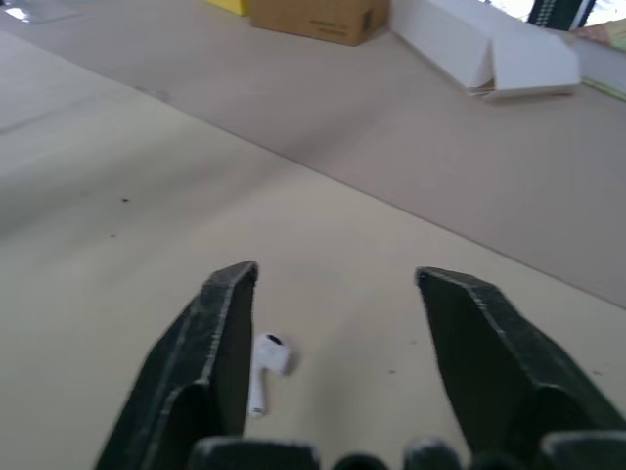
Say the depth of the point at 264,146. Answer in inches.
11.2 inches
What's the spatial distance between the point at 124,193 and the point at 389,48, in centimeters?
33.7 centimeters
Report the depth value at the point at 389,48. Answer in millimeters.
433 millimeters
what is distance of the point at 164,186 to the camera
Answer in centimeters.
24.7 centimeters
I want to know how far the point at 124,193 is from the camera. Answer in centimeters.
24.1 centimeters
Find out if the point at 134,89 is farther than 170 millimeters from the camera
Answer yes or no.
Yes
